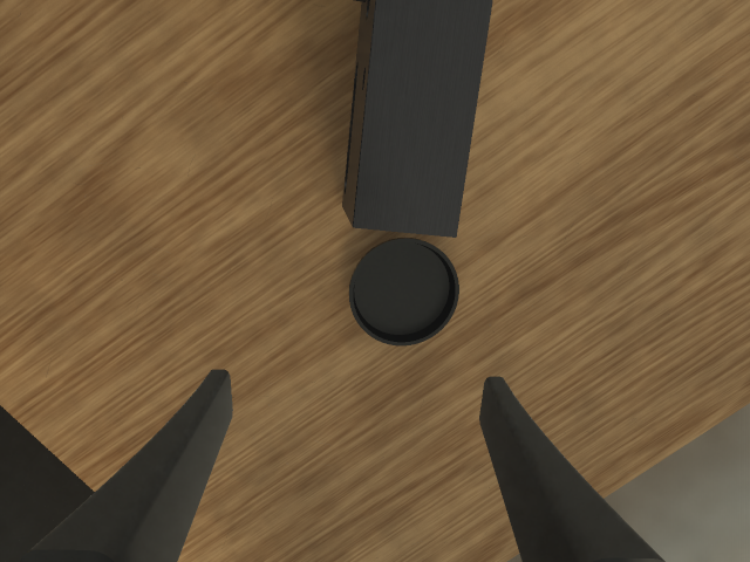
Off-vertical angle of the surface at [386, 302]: 90°
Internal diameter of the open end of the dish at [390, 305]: 10cm
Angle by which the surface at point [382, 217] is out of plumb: 90°
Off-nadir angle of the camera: 16°
